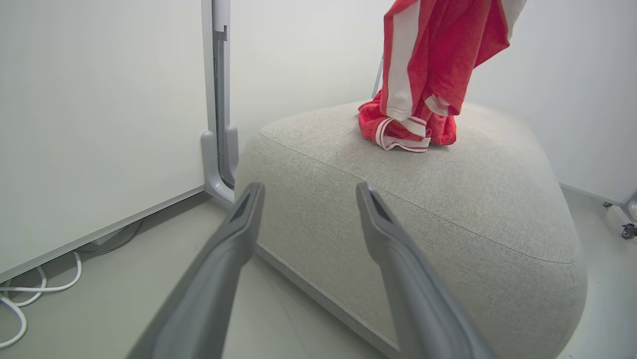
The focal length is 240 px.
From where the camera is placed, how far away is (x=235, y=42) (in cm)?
61.7

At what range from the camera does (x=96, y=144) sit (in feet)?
1.490

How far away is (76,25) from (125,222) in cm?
40.7

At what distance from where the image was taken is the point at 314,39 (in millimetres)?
854

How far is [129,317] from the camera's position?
1.452 ft

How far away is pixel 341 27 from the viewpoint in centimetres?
95.0

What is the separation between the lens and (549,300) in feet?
0.779

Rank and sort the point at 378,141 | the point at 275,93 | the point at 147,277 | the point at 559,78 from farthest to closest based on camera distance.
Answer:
the point at 559,78 → the point at 275,93 → the point at 147,277 → the point at 378,141

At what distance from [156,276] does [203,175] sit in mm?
282

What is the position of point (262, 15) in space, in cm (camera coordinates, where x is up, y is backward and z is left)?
(41.9, -64.6, 14.9)

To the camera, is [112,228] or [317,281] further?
[112,228]

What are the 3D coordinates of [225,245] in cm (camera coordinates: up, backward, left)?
(-2.3, -7.5, 2.9)

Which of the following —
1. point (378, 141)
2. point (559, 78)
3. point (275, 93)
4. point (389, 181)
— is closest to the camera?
point (389, 181)

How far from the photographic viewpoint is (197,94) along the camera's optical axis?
23.25 inches

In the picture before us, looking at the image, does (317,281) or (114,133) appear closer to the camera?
(317,281)

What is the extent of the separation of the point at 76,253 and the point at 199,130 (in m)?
0.393

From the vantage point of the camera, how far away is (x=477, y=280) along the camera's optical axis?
0.852 feet

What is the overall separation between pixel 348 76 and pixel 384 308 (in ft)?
3.417

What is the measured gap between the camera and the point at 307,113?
0.527m

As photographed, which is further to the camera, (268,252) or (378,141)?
(268,252)

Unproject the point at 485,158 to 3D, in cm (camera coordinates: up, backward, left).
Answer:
(2.1, -39.3, -27.5)

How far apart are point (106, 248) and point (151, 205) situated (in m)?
0.135

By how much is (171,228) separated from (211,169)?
19.0 centimetres
